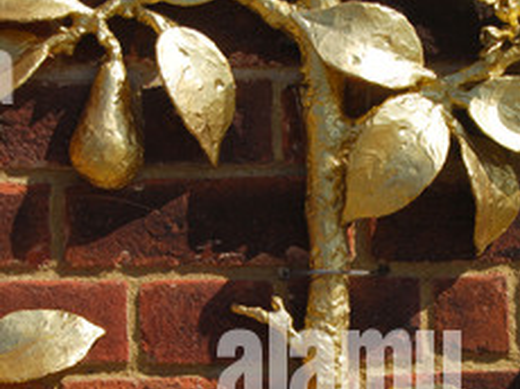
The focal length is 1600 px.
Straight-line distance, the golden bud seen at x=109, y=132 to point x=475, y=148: 271 mm.
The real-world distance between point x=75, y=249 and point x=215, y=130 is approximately 139 mm.
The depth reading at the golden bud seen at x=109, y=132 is 1167 mm.
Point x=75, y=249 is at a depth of 1199 mm.
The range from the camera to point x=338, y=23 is 1169 mm.
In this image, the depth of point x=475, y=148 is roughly 1193 mm.
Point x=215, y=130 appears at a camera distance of 1180 mm.
